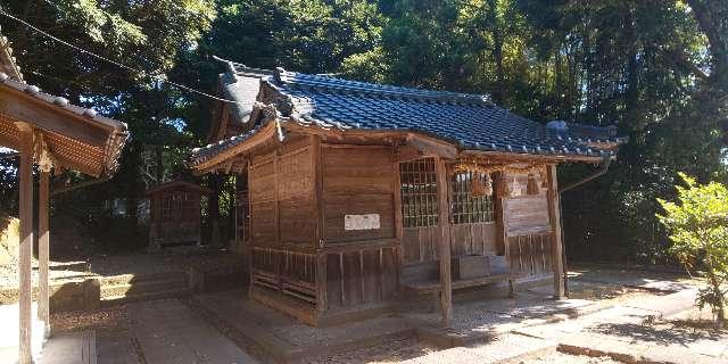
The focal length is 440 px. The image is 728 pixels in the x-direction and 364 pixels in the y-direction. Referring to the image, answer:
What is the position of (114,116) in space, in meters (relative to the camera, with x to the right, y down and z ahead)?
(-11.19, -2.93, 19.58)

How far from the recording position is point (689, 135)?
1309cm

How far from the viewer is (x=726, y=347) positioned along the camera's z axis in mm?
5438

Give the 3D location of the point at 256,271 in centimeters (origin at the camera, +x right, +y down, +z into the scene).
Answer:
(-237, 197, 962)

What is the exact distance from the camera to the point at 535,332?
6.46 metres

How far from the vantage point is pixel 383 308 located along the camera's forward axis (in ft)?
24.4

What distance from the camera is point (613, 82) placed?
15.9 meters

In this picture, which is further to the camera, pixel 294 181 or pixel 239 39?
pixel 239 39

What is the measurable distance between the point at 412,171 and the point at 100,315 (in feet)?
23.3

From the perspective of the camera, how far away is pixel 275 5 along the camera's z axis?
2420 cm

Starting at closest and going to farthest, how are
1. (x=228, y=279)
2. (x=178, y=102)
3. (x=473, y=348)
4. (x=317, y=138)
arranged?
(x=473, y=348)
(x=317, y=138)
(x=228, y=279)
(x=178, y=102)

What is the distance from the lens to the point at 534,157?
25.8 ft

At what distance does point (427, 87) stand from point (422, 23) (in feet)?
9.47

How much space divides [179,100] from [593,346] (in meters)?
22.2

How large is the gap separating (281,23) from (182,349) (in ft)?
68.8

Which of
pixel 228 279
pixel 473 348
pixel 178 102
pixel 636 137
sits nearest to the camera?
pixel 473 348

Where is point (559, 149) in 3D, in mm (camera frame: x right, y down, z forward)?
(3605, -599, 8070)

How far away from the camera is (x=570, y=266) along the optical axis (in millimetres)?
13938

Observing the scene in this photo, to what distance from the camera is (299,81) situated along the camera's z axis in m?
8.93

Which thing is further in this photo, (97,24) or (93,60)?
(93,60)

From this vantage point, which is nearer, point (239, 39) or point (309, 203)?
point (309, 203)

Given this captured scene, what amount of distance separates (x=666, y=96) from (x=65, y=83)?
805 inches

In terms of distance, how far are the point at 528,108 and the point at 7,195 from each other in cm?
2169
